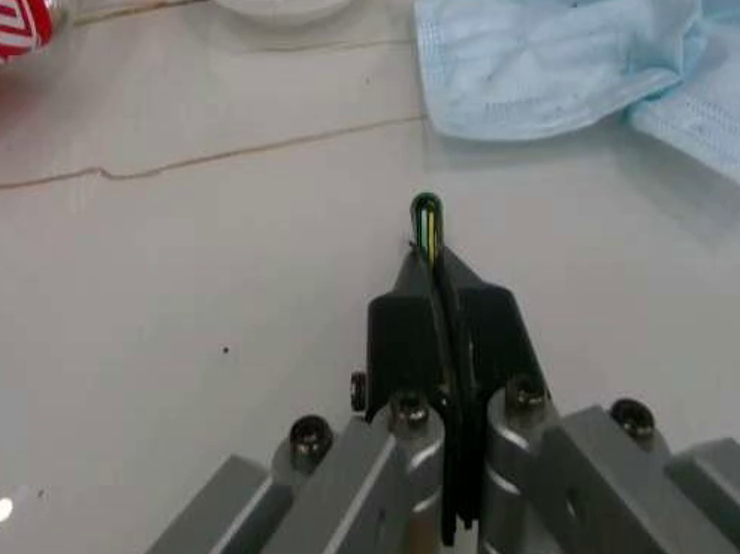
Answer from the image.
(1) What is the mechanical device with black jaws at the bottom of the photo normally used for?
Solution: It is a gripper, which is normally used for grasping and holding objects.
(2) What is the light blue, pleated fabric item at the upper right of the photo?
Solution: It appears to be a disposable face mask.
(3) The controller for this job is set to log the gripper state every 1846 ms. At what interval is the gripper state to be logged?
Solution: Every 1846 ms
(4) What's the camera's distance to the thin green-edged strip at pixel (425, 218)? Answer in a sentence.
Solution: The range from the camera to the thin green-edged strip at pixel (425, 218) is 0.135m.
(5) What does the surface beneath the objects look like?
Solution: It is a smooth, whitish surface marked with thin brownish lines.
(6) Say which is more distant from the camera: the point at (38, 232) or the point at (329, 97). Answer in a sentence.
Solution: Depth comparison of the point at (38, 232) and the point at (329, 97): the farther is the point at (329, 97).
